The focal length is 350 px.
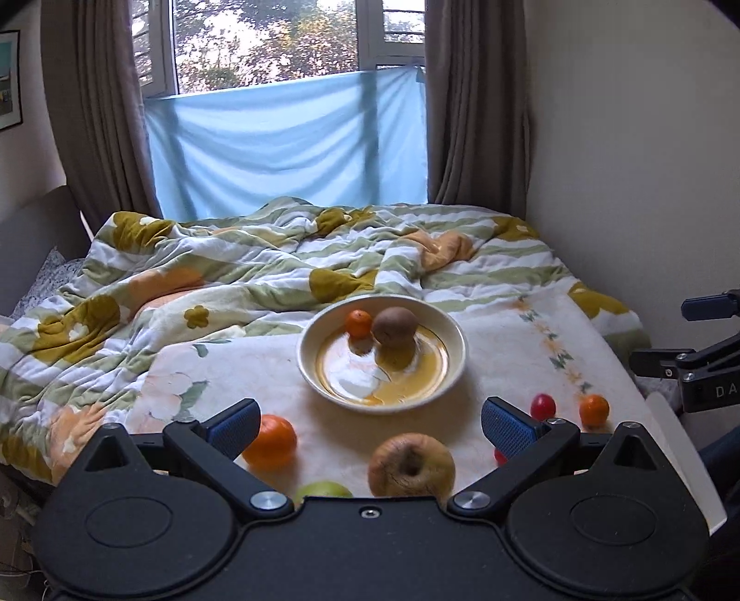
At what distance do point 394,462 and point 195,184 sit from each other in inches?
63.22

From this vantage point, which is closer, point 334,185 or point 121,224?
point 121,224

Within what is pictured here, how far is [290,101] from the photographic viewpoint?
1.236 meters

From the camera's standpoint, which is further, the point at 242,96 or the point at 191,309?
the point at 242,96

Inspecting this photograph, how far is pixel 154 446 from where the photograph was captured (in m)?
0.083

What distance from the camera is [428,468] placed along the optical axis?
0.246 metres

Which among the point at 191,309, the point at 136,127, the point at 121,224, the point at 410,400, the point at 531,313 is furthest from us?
the point at 136,127

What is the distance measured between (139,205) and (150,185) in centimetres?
10.7

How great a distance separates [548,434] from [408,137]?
5.215 feet

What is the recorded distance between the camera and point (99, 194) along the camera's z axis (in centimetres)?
111.4

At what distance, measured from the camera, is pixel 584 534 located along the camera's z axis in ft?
0.147

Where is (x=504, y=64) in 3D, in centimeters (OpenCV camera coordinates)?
(55.0, -106.1, 104.5)

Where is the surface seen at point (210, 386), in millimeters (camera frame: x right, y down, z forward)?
(-198, 78, 389)

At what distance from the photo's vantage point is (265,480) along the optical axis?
293mm

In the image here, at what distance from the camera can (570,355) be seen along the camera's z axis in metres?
0.404

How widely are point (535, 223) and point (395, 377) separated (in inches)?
48.47

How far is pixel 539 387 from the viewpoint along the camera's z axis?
1.211ft

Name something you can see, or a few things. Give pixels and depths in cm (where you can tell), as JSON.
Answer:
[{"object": "blue cloth", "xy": [287, 134], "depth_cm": 132.7}, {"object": "wrinkled yellow-brown apple", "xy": [410, 465], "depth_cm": 24.9}, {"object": "green fruit", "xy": [324, 489]}, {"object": "brown kiwi", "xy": [394, 326], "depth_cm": 40.6}, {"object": "rumpled striped duvet", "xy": [231, 278]}, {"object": "cream bowl", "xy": [456, 345], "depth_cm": 39.9}]
